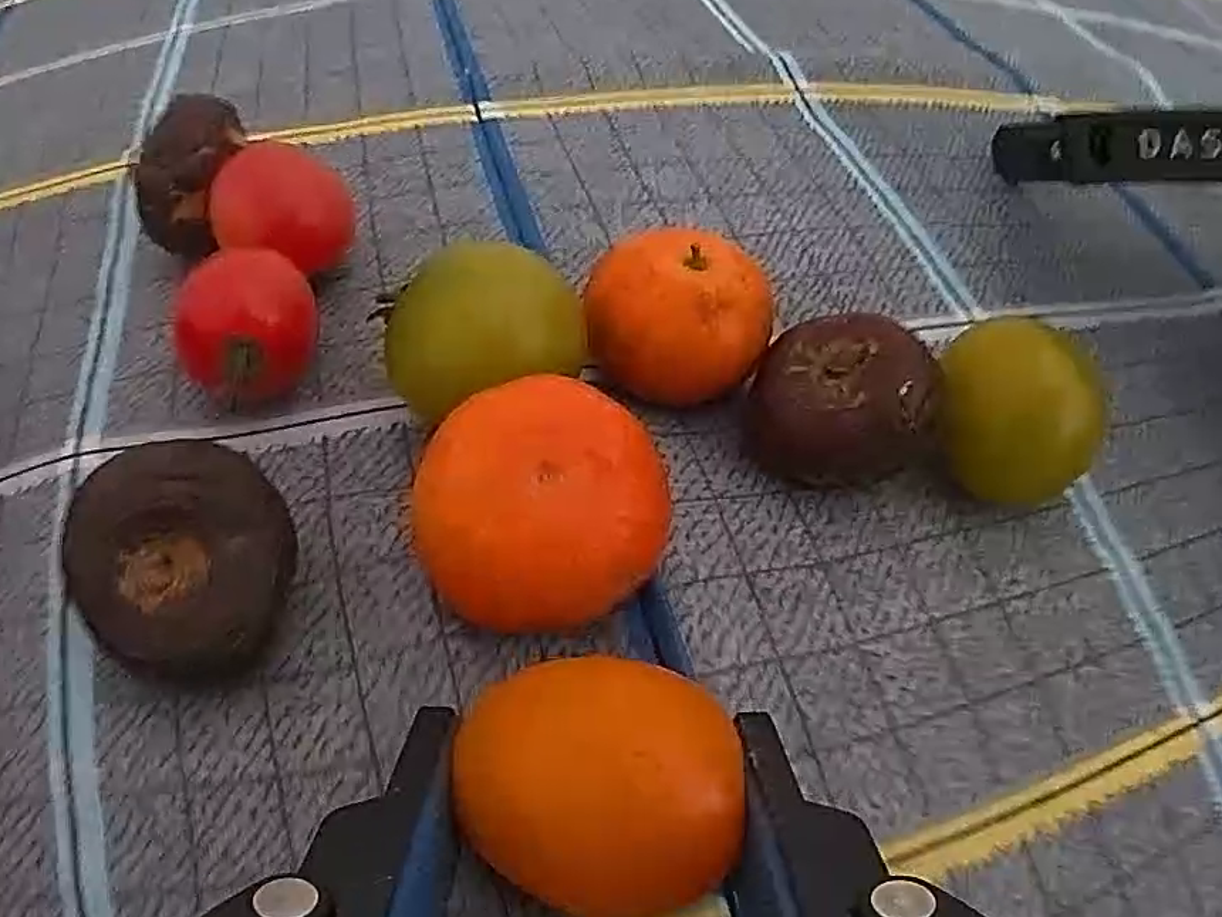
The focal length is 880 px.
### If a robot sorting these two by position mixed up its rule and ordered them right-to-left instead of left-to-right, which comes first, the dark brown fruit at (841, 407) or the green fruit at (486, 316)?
the dark brown fruit

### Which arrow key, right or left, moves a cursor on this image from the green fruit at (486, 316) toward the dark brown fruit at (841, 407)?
right

